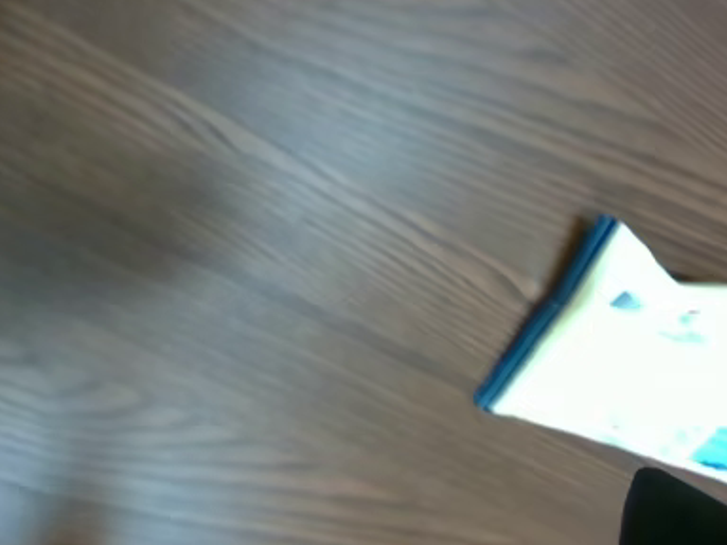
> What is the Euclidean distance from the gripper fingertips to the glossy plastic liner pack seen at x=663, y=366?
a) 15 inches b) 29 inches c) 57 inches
a) 15 inches
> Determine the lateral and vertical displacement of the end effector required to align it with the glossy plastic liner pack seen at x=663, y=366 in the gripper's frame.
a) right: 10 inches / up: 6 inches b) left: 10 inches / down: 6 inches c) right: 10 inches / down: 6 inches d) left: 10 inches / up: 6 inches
c) right: 10 inches / down: 6 inches
